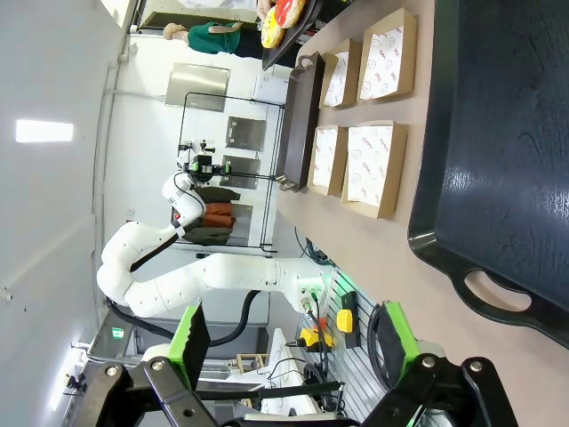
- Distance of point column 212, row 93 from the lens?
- From the lens, point column 212, row 93 is about 4.12 m away.
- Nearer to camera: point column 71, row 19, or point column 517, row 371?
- Between point column 71, row 19 and point column 517, row 371, the lens is nearest to point column 517, row 371.
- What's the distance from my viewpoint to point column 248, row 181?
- Point column 248, row 181 is at a depth of 4.49 m.
